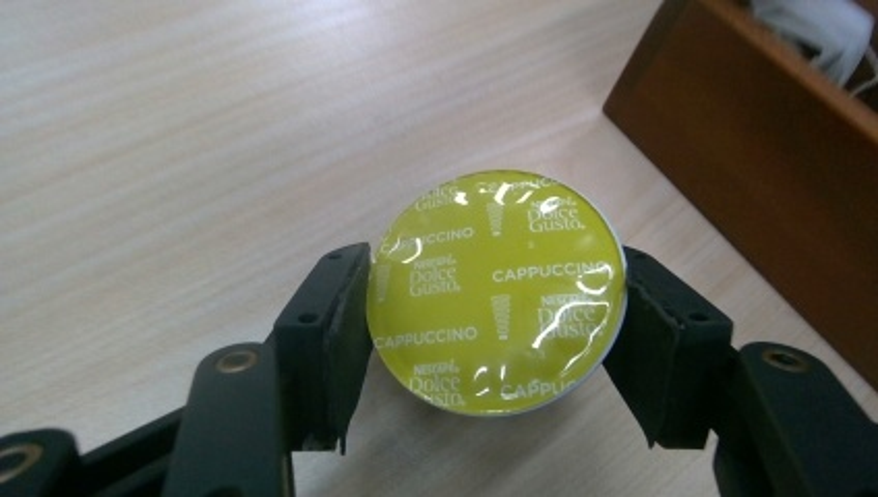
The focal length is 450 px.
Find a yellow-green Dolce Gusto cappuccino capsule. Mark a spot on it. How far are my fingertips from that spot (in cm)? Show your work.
Where the fingertips would meet: pixel (477, 278), depth ≈ 11.4 cm
Yellow-green Dolce Gusto cappuccino capsule: pixel (495, 305), depth ≈ 7.8 cm
Forward = object depth − fingertip depth = 7.8 − 11.4 = -3.6 cm
Right of the fingertips ≈ 0.0 cm
Down from the fingertips ≈ 0.2 cm
Distance = √(forward² + right² + down²) = √((-3.6)² + 0.0² + 0.2²) = 3.6 cm
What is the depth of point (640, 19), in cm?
19.6
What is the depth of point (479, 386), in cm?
7.4
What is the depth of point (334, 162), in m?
0.150
